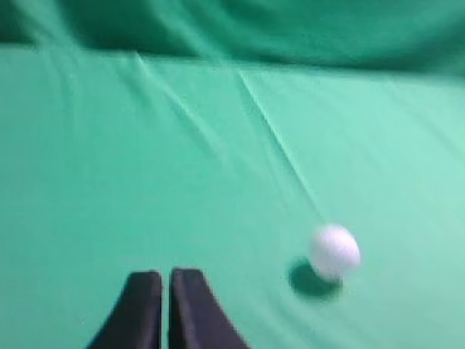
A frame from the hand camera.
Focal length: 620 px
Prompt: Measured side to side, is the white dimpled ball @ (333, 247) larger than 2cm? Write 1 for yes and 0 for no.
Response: 1

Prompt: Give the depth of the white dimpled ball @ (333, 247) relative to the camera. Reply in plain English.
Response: The range from the camera to the white dimpled ball @ (333, 247) is 19.2in.

